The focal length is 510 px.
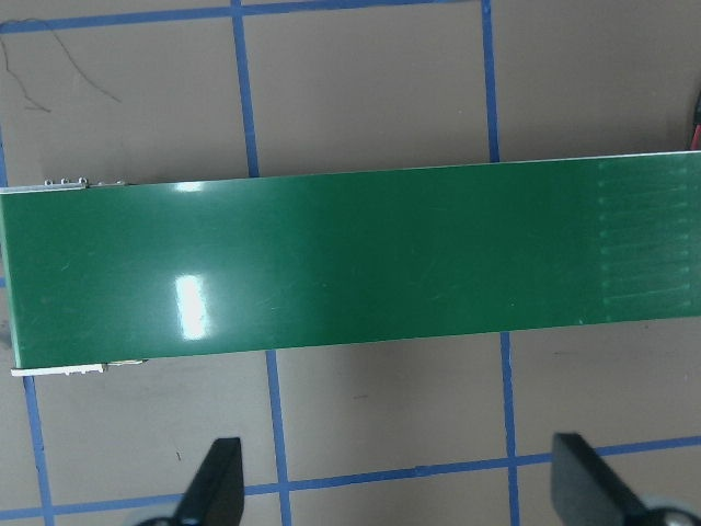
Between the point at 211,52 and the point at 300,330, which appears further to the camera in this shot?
the point at 211,52

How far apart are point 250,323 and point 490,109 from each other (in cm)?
31.5

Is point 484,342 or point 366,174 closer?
point 366,174

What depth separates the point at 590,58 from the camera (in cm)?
51.2

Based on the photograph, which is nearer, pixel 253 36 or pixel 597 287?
pixel 597 287

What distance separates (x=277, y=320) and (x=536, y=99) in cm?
33.8

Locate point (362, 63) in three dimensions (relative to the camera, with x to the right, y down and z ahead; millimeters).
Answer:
(5, -195, 500)

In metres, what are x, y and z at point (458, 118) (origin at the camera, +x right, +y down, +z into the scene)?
(0.102, -0.142, 0.509)

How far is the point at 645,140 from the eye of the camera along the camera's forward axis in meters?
0.521

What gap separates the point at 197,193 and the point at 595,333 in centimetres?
42.0

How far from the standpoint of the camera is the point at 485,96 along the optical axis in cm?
50.9

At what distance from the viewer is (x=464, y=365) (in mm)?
526

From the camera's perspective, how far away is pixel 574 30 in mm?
509

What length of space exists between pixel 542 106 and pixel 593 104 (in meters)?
0.053

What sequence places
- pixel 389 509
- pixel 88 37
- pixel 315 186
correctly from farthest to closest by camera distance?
pixel 389 509, pixel 88 37, pixel 315 186

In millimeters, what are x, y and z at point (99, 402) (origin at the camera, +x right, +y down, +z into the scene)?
(-259, 143, 508)

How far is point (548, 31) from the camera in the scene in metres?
0.508

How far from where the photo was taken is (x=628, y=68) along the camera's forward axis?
515mm

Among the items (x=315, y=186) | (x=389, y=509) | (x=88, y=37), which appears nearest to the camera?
(x=315, y=186)

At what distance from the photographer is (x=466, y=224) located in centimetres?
44.7

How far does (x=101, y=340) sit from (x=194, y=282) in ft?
0.309

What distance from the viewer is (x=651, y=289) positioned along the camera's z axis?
0.461 m

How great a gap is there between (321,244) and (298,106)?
152 millimetres
